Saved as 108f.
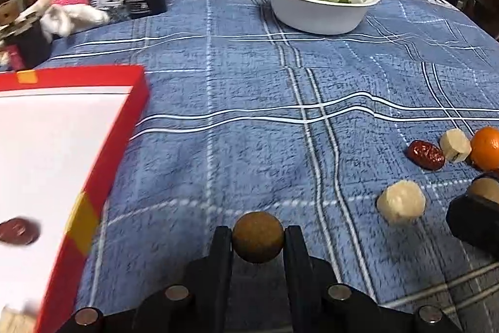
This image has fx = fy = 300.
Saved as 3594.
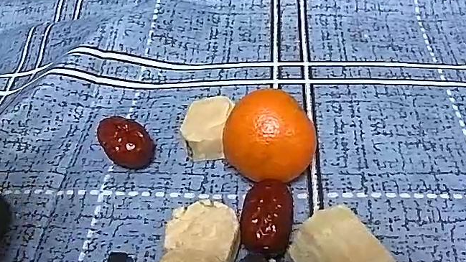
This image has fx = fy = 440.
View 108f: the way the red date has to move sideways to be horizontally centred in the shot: left.
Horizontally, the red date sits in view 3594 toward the left.
